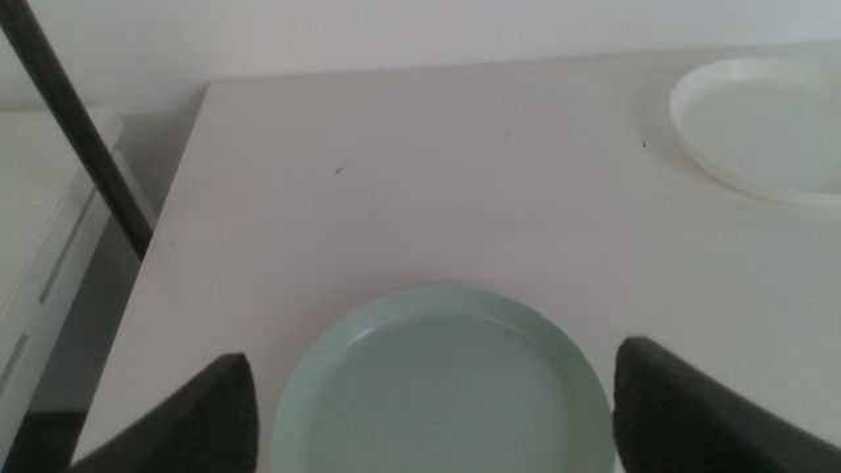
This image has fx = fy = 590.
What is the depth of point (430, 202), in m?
0.48
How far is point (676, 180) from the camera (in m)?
0.49
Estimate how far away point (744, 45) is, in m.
0.60
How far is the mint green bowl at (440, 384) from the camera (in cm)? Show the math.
Real size ≈ 17.8 cm
Opposite edges: (291, 379), (597, 379)
Size in pixels = 597 - 291 = 306 px
Depth = focal length × real size / size in pixels = 590 × 17.8 / 306 = 34.3 cm
